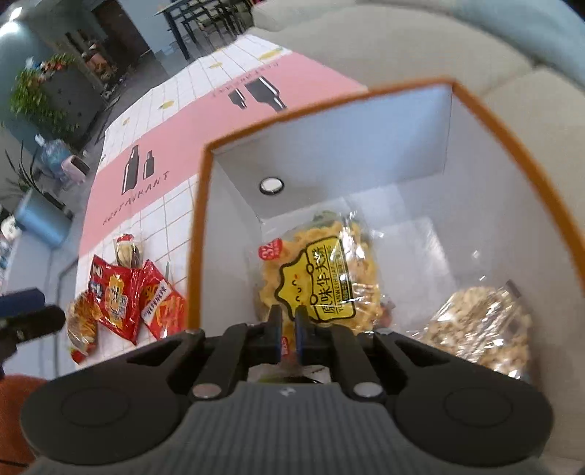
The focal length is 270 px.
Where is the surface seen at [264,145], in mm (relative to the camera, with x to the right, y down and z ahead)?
(-20, -81, 208)

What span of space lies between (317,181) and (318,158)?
0.028 m

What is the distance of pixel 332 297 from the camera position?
16.5 centimetres

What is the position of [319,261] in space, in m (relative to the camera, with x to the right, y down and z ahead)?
(0.019, 0.010, 0.174)

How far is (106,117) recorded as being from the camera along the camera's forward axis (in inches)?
98.29

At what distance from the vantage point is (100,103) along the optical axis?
2722mm

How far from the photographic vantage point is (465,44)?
1.167ft

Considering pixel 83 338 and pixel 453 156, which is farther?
pixel 83 338

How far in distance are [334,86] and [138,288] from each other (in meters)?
0.417

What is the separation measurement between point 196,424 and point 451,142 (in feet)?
0.872

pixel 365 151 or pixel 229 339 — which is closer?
pixel 229 339

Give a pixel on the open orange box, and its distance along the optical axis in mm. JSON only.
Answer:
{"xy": [199, 233], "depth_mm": 163}

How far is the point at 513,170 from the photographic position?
129 millimetres

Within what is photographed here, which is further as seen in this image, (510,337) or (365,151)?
(365,151)

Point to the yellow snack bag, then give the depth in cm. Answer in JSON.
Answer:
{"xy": [321, 277], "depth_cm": 17.0}

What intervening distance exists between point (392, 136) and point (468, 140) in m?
0.066

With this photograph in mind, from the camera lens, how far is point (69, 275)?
1.140 metres

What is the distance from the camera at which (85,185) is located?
5.279 ft

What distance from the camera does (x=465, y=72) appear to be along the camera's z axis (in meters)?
0.323
